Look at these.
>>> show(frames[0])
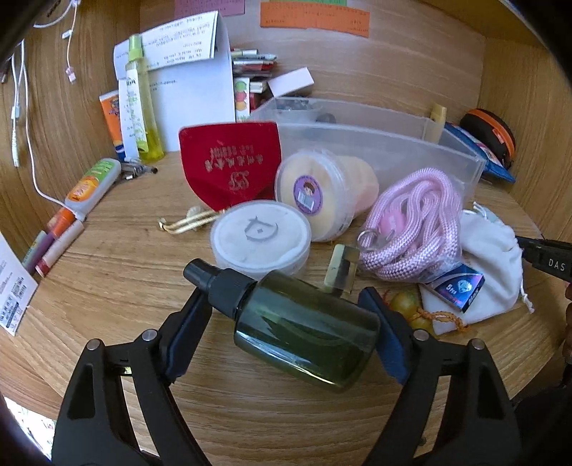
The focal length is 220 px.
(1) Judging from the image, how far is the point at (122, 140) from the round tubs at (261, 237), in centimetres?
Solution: 34.5 centimetres
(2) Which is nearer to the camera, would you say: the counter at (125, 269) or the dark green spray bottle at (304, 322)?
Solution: the dark green spray bottle
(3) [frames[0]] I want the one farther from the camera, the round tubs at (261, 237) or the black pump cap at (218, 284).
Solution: the round tubs
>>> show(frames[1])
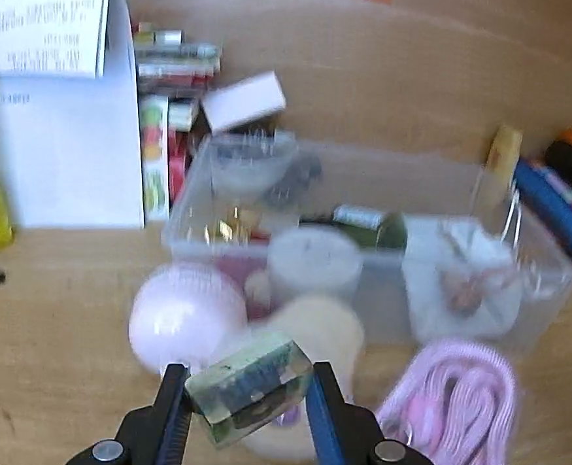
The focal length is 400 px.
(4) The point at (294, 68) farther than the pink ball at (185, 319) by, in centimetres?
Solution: 22.2 centimetres
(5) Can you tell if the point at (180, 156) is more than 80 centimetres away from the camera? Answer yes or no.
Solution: no
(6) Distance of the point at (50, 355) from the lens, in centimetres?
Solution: 20.5 centimetres
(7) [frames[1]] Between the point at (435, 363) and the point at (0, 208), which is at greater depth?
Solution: the point at (0, 208)
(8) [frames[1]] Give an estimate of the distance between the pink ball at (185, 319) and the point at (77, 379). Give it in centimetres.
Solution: 8.3 centimetres
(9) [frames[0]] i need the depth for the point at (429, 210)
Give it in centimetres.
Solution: 14.8 centimetres
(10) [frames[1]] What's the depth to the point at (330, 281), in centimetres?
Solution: 20.9 centimetres
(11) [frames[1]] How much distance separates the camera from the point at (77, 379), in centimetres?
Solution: 19.5 centimetres
